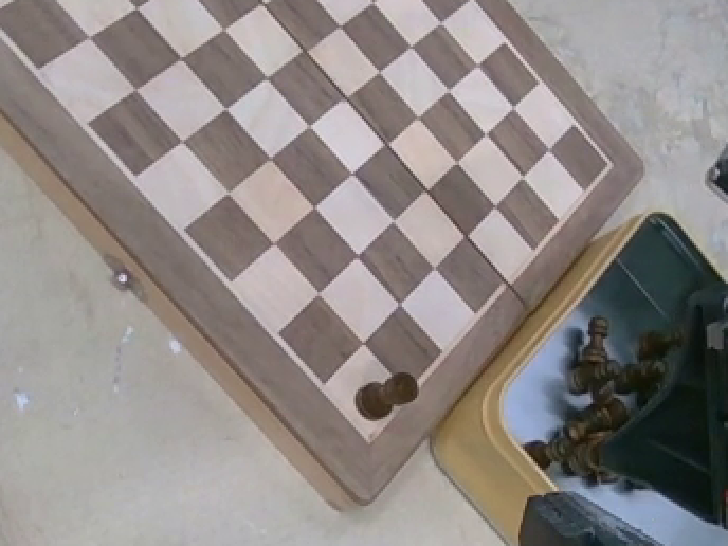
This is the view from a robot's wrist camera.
When you look at this picture and think about how far things are from the camera, which would you say is nearer, the spot at pixel (22, 307) or the spot at pixel (401, 140)? Closer: the spot at pixel (22, 307)
Could you work out the distance between the spot at pixel (401, 140) and the spot at pixel (657, 106)? A rough figure will do. It comes to 233 millimeters.
In terms of distance to the camera, which is greater: the spot at pixel (657, 106) or the spot at pixel (593, 259)? The spot at pixel (657, 106) is the more distant one.
